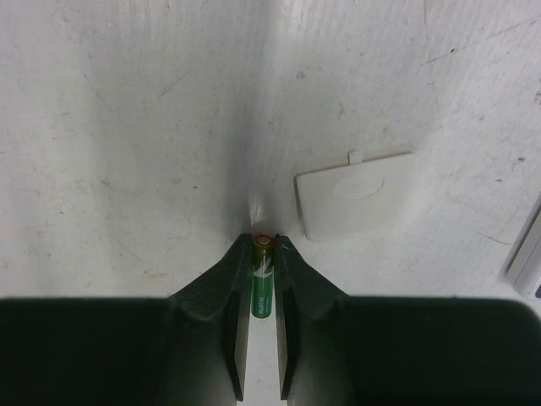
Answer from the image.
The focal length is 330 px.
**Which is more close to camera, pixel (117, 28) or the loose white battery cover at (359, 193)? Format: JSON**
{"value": "pixel (117, 28)"}

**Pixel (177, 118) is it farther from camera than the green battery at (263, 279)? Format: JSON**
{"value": false}

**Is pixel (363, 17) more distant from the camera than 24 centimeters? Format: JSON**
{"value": false}

